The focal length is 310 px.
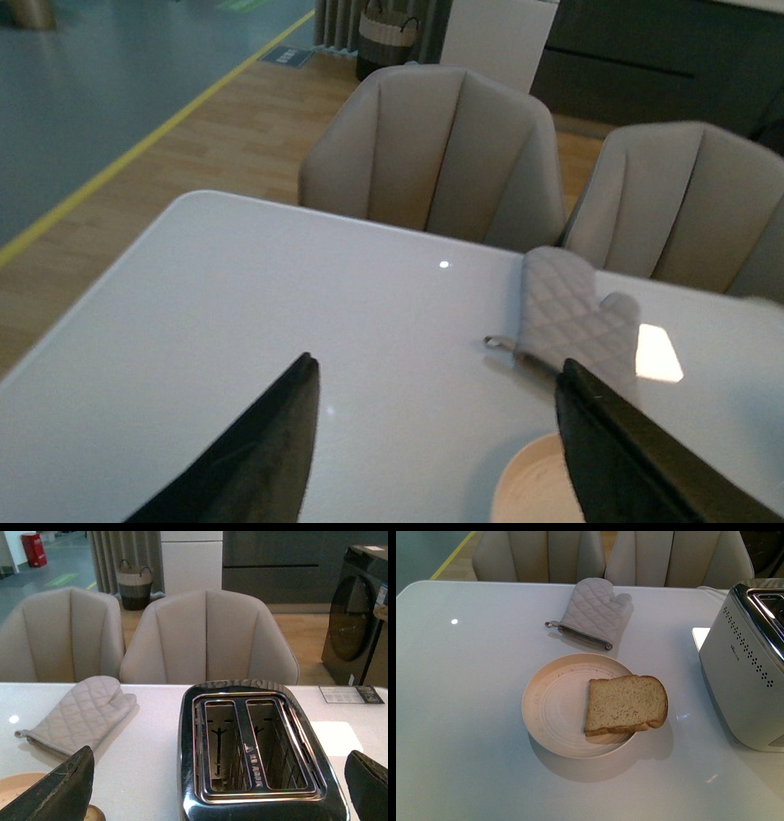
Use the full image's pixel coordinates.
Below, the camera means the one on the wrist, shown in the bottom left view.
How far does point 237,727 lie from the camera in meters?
0.363

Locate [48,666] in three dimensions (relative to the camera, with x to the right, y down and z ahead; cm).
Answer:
(-48.2, -3.0, 101.2)

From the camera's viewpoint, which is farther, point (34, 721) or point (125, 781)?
point (34, 721)

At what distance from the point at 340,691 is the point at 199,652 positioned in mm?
398

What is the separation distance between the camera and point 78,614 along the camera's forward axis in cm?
96.8

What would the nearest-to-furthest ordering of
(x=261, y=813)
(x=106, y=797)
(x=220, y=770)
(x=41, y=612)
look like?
(x=261, y=813) → (x=220, y=770) → (x=106, y=797) → (x=41, y=612)

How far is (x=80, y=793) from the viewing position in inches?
3.42

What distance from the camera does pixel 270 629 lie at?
0.871 m

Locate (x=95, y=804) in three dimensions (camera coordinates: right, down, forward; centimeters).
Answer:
(-15.8, 20.6, 47.7)

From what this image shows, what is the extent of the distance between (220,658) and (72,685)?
1.380 feet

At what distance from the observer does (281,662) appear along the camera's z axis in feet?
2.752

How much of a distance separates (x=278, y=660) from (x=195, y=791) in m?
0.632

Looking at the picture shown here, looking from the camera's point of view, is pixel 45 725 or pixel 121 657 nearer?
pixel 45 725

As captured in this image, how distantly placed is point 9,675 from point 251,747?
904mm

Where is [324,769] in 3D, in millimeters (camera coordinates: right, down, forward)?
(128, 92, 293)

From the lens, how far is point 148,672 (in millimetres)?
864

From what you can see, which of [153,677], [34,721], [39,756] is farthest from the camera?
[153,677]

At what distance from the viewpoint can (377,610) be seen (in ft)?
5.041

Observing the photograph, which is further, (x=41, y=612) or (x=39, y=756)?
(x=41, y=612)

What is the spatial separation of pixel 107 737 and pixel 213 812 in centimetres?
40.6

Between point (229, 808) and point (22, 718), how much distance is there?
1.908ft

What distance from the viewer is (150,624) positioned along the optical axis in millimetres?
876

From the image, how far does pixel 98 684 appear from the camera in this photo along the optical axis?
0.727m
